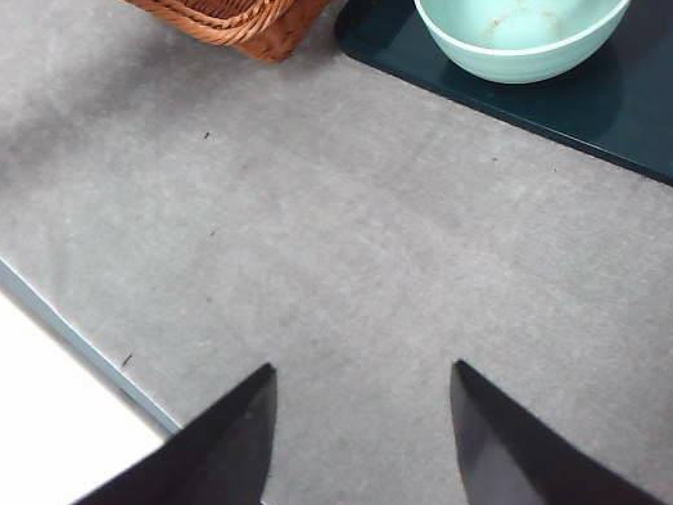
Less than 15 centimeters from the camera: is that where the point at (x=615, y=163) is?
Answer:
Nope
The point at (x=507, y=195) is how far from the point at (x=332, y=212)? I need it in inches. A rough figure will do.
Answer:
4 inches
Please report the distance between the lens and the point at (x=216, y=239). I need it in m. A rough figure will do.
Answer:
0.37 meters
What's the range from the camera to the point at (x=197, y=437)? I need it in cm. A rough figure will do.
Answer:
9 centimeters
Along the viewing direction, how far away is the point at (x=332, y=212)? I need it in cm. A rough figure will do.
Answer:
35 centimeters
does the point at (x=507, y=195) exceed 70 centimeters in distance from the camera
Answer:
Nope
